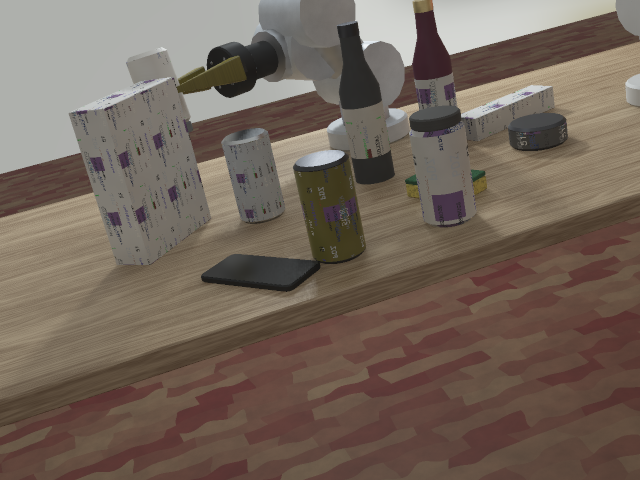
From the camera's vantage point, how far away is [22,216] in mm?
1428

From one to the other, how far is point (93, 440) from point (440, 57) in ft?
4.588

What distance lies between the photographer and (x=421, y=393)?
2.002 metres

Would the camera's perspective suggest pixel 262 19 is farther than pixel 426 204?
Yes

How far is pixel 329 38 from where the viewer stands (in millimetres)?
1282

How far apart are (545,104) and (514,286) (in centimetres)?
112.6

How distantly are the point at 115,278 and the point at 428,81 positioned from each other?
1.827 feet

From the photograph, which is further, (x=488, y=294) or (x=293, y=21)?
(x=488, y=294)

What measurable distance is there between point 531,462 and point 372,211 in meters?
0.854

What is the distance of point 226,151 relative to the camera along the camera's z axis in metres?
1.117

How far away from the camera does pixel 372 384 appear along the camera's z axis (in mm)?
2083

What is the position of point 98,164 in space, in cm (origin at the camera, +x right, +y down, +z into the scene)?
(-28.3, -9.6, 104.3)

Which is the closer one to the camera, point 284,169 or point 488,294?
point 284,169

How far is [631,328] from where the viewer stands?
2.084 meters

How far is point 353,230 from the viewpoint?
95.0cm

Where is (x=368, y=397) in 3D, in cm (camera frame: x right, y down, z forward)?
(12.1, 39.2, 203.2)

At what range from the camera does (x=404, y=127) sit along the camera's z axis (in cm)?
139.9
